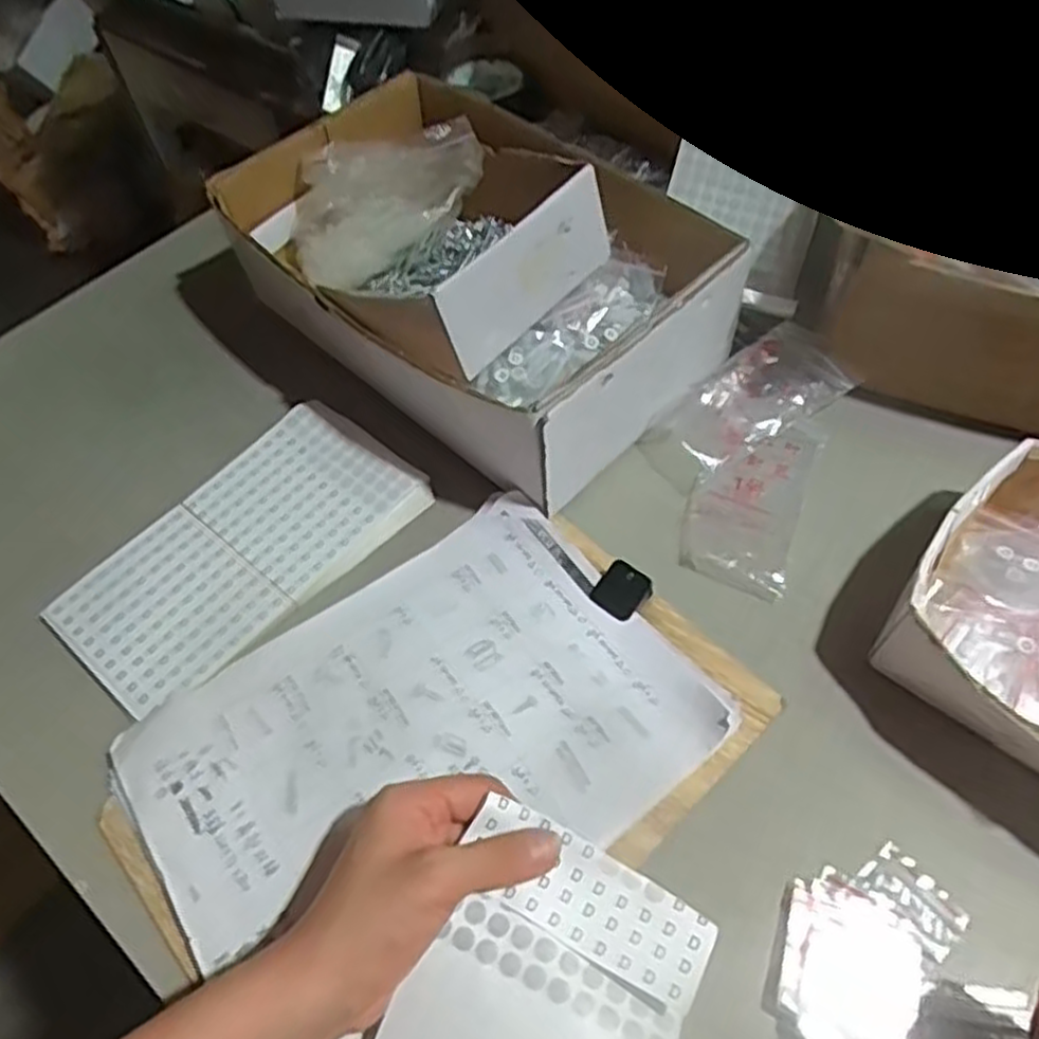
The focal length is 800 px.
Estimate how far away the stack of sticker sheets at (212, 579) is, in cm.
53.1
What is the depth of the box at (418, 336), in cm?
58.4
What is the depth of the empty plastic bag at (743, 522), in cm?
53.6
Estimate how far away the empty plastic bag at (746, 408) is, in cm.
57.2
